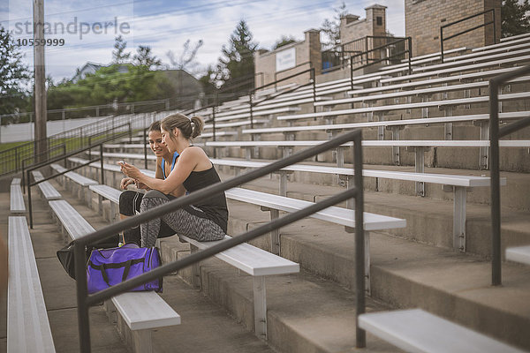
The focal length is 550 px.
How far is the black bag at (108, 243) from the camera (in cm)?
335.9
